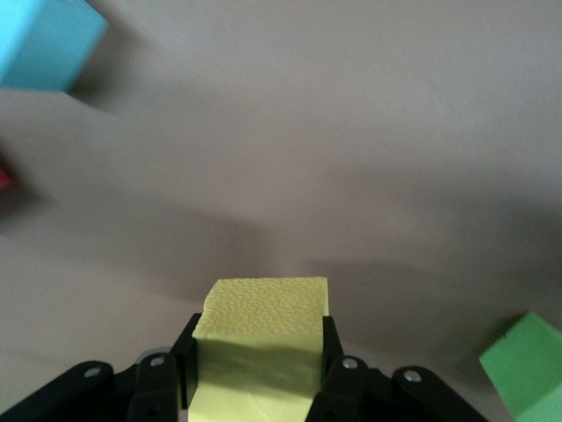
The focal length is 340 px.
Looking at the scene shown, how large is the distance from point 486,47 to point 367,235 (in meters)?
0.147

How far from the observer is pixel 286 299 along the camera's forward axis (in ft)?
0.506

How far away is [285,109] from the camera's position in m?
0.237

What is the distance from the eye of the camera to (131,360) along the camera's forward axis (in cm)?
31.5

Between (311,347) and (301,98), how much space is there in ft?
0.550

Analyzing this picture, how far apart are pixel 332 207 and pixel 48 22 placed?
0.208 meters

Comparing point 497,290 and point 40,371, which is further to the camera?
point 40,371

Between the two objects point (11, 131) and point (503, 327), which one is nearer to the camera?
point (11, 131)

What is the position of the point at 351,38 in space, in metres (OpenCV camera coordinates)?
(0.044, -0.115, 0.221)

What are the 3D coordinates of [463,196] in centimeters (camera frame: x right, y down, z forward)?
(13.1, -1.3, 24.7)

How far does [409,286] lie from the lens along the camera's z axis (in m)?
0.272

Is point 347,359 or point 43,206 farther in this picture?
point 43,206

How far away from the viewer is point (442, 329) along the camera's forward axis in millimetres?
282

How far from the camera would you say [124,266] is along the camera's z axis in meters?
0.285

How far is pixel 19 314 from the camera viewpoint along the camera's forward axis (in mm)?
308

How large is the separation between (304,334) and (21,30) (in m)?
0.208

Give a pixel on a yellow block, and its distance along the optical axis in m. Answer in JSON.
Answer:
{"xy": [261, 335], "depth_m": 0.132}

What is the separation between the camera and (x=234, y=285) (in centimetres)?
16.9
